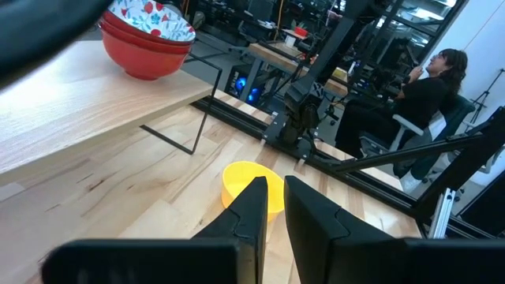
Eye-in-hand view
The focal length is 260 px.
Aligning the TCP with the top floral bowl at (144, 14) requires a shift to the left.
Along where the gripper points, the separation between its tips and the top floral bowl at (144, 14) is 314 mm.
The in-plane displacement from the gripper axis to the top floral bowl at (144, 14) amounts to 170 mm to the left and 107 mm up.
